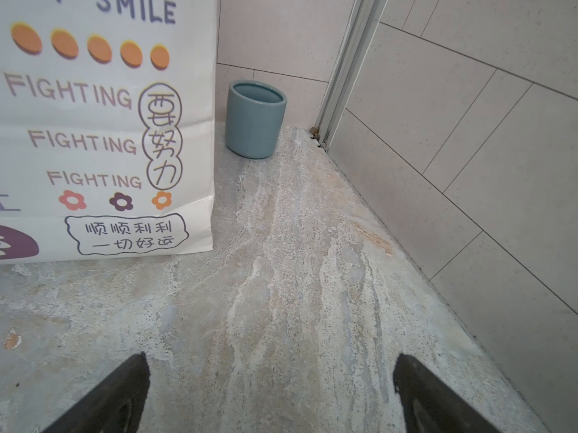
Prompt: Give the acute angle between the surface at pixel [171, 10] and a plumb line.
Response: roughly 1°

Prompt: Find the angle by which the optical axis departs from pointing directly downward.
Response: roughly 51°

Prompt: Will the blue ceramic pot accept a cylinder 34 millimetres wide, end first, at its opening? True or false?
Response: true

